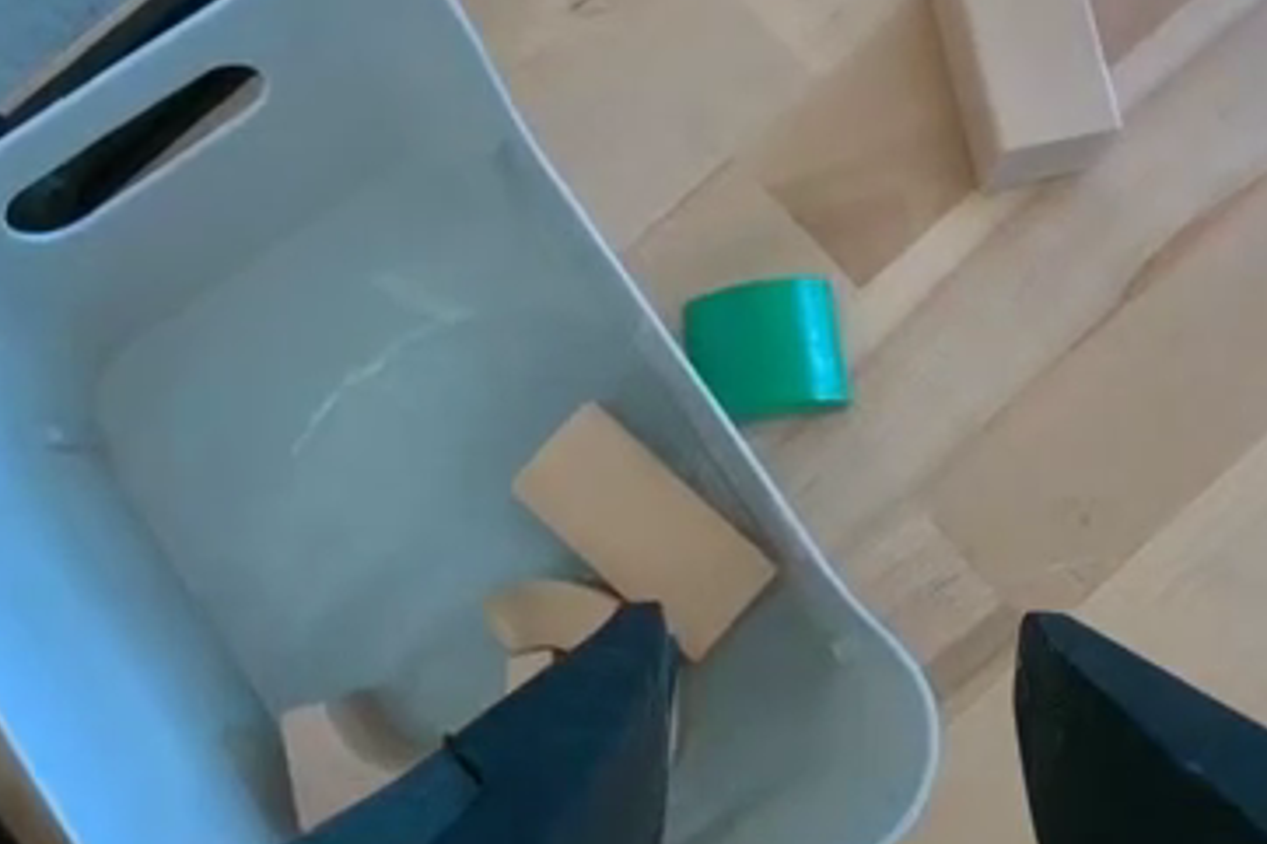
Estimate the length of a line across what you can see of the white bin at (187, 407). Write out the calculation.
Real size ≈ 14.0 cm
Opposite edges: (35, 780), (671, 338)
Size in pixels = √((671 − 35)² + (780 − 338)²) = 775 px
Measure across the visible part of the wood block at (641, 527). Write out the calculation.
Real size ≈ 6.0 cm
Opposite edges: (548, 441), (735, 614)
Size in pixels = √((735 − 548)² + (614 − 441)²) = 255 px
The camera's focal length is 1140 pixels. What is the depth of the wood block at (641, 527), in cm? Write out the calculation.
Depth = focal length × real size ÷ size in pixels = 1140 × 6.0 ÷ 255 = 26.8 cm
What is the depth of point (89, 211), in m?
0.244
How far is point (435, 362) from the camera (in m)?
0.284
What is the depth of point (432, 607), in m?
0.277
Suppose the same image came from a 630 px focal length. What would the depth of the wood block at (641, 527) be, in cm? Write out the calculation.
Depth = focal length × real size ÷ size in pixels = 630 × 6.0 ÷ 255 = 14.8 cm
